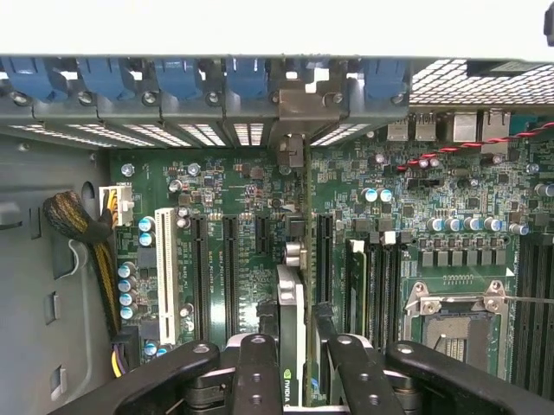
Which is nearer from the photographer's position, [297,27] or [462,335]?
[297,27]

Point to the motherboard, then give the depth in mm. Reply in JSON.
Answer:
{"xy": [215, 198], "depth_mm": 220}

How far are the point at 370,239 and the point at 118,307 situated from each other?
16.7cm

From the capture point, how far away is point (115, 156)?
214 millimetres

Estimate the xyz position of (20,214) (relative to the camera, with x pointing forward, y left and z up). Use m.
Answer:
(0.141, 0.107, -0.001)

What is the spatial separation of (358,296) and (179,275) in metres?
0.12

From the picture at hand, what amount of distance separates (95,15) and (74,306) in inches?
6.43

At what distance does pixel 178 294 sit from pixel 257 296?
0.05 metres

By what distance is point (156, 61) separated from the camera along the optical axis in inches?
3.69

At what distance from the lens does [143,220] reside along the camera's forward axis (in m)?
0.21

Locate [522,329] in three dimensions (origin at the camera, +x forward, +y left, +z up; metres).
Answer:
(0.238, -0.174, -0.084)

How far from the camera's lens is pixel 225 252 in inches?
8.75

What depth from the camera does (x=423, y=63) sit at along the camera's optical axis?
4.62 inches

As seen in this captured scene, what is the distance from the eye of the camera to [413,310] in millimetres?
233

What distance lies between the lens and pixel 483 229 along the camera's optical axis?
0.762ft

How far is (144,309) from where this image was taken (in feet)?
0.73

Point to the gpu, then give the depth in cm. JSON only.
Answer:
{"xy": [293, 303], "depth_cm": 15.0}

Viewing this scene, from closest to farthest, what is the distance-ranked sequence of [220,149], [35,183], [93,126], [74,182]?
1. [93,126]
2. [35,183]
3. [74,182]
4. [220,149]

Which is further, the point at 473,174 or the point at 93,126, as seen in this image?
the point at 473,174
